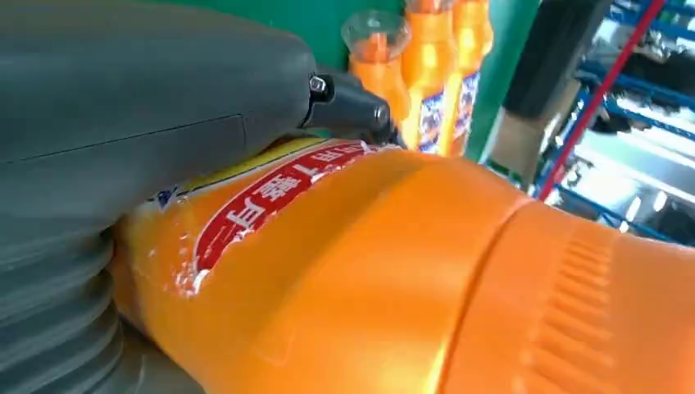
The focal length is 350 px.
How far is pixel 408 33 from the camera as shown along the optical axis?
0.318m

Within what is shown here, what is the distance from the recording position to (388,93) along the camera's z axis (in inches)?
12.73

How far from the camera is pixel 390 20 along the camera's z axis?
0.324m

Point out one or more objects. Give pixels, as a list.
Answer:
- bottle [411, 280]
